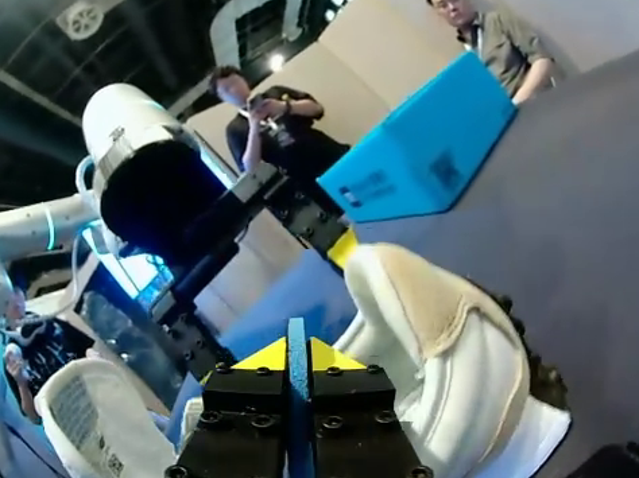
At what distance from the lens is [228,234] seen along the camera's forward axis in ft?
0.580

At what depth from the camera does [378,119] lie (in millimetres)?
2308

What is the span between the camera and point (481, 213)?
0.280 m

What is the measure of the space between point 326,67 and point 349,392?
2.669 meters

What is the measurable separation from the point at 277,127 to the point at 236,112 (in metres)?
0.700

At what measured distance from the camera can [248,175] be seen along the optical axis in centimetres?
17.5

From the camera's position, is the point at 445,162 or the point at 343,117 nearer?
the point at 445,162

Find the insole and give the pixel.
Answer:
[295,380]

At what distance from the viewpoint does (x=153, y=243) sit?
15.5 centimetres

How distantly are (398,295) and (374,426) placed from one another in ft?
0.127

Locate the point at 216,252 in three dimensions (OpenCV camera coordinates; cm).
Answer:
(-6.7, 0.9, 17.7)

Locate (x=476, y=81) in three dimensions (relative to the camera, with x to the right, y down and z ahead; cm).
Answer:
(27.1, -26.3, 37.3)

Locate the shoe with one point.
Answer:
(442, 350)

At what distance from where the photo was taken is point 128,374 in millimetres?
1927

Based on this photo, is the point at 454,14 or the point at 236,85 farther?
the point at 236,85

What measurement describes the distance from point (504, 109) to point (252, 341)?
2.206ft

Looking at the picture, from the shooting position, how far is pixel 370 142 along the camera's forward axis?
37.1 centimetres

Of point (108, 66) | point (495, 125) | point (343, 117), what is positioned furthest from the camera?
point (108, 66)

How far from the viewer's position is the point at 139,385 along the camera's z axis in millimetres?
1940
